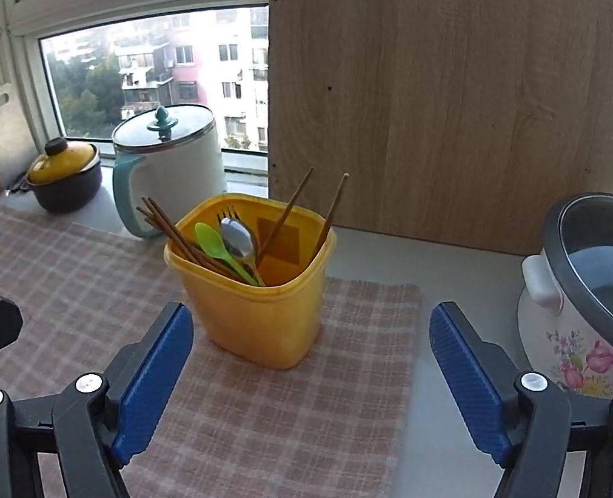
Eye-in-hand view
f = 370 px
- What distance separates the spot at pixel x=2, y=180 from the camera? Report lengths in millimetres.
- The spot at pixel x=2, y=180 sits about 659 mm away.
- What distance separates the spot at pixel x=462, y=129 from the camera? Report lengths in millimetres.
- The spot at pixel x=462, y=129 sits about 434 mm away.
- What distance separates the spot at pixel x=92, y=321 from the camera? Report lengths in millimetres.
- The spot at pixel x=92, y=321 sits about 422 mm away.
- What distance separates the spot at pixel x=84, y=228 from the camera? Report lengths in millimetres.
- The spot at pixel x=84, y=228 sits about 562 mm away.
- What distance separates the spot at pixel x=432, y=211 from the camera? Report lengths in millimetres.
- The spot at pixel x=432, y=211 sits about 507 mm away.
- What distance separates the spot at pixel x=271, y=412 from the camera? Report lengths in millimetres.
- The spot at pixel x=271, y=412 sits about 344 mm away.
